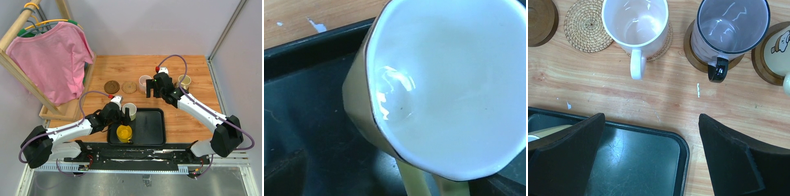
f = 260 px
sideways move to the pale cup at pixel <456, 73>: 3.6 cm to the right.
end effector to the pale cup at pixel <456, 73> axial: 1.7 cm.
